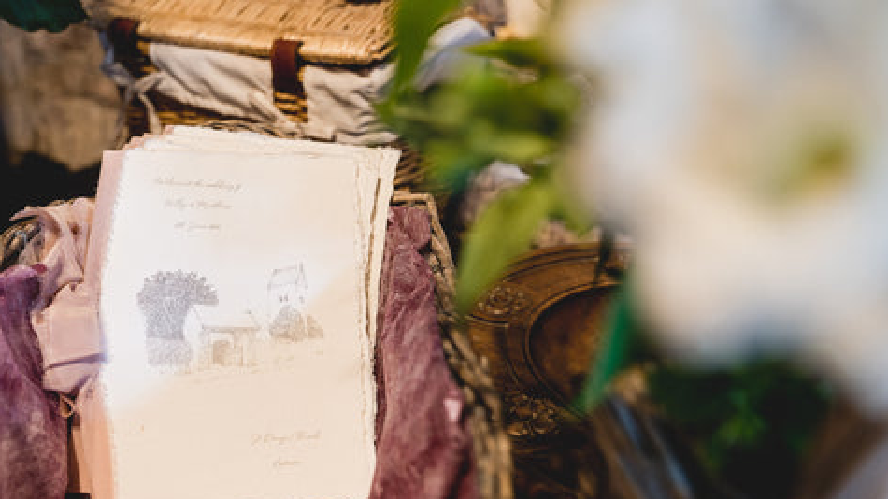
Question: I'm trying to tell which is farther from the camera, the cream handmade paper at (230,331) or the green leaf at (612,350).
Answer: cream handmade paper

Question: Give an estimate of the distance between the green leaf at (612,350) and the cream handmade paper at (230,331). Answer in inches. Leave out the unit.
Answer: 10.2

